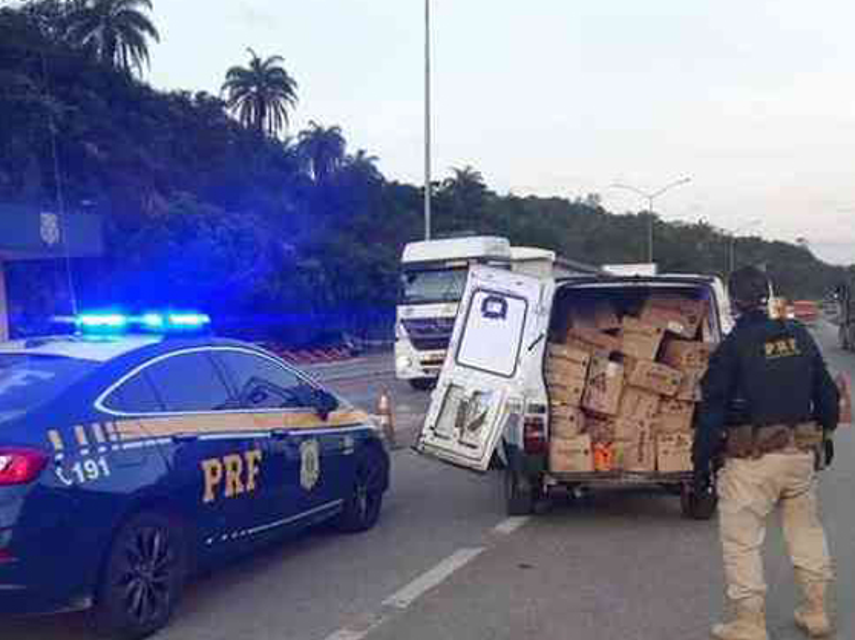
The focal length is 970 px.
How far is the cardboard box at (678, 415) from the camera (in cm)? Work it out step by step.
Edges: (656, 415), (693, 415)
Real size ≈ 28.5 cm
Apparent size = 693 − 656 = 37 px
Distance from the camera = focal length × real size / apparent size = 970 × 28.5 / 37 = 747.2 cm
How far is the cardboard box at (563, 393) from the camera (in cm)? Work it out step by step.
Edges: (547, 389), (584, 389)
Real size ≈ 29.4 cm
Apparent size = 584 − 547 = 37 px
Distance from the camera = focal length × real size / apparent size = 970 × 29.4 / 37 = 770.8 cm
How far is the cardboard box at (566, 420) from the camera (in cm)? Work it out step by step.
Edges: (550, 420), (585, 420)
Real size ≈ 27.8 cm
Apparent size = 585 − 550 = 35 px
Distance from the camera = focal length × real size / apparent size = 970 × 27.8 / 35 = 770.5 cm
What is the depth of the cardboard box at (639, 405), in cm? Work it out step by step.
Edges: (621, 400), (657, 410)
Real size ≈ 30.1 cm
Apparent size = √((657 − 621)² + (410 − 400)²) = 37 px
Distance from the camera = focal length × real size / apparent size = 970 × 30.1 / 37 = 789.1 cm
